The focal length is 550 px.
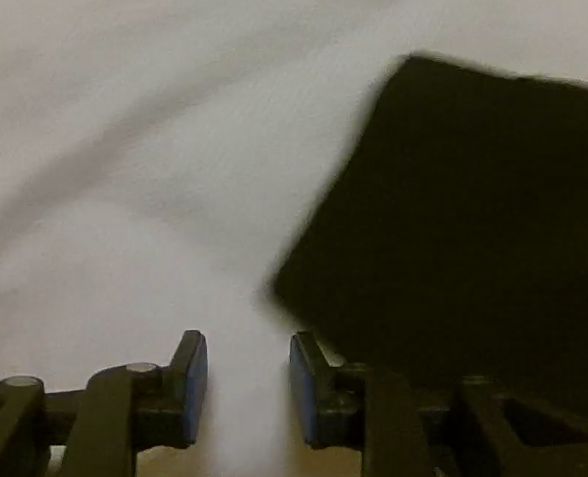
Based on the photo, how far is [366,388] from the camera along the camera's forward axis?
0.10 metres

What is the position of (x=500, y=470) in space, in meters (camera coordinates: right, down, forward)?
(0.029, 0.032, 0.069)

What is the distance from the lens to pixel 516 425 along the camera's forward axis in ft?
0.29

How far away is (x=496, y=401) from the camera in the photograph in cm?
9.1

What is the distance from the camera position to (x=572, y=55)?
186mm

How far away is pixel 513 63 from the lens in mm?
189

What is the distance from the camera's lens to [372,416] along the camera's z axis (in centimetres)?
8.9

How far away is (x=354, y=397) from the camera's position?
0.348ft

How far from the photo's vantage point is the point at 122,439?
0.08 metres

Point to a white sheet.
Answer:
(182,35)

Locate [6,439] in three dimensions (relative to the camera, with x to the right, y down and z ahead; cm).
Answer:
(-4.3, 3.1, 7.1)
